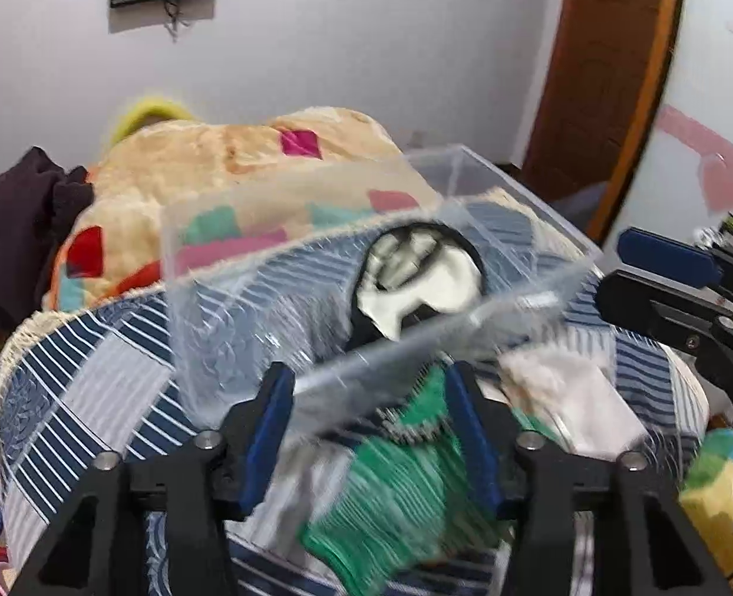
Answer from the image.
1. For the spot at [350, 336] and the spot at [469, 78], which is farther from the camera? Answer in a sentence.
Of the spot at [350, 336] and the spot at [469, 78], the more distant from the viewpoint is the spot at [469, 78].
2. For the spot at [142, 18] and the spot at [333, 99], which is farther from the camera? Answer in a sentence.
Of the spot at [142, 18] and the spot at [333, 99], the more distant from the viewpoint is the spot at [333, 99].
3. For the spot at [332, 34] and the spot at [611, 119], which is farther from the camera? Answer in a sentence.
Of the spot at [332, 34] and the spot at [611, 119], the more distant from the viewpoint is the spot at [611, 119].
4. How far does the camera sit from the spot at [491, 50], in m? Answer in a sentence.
The photo places the spot at [491, 50] at a depth of 1.54 m.
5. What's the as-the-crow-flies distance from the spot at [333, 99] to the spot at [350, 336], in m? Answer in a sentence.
A straight line from the spot at [333, 99] to the spot at [350, 336] would be 1.51 m long.
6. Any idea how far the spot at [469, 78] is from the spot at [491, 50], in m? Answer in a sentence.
In the real scene, the spot at [469, 78] and the spot at [491, 50] are separated by 0.22 m, point to point.
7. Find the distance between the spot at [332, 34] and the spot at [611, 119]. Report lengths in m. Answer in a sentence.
The real-world distance between the spot at [332, 34] and the spot at [611, 119] is approximately 1.50 m.
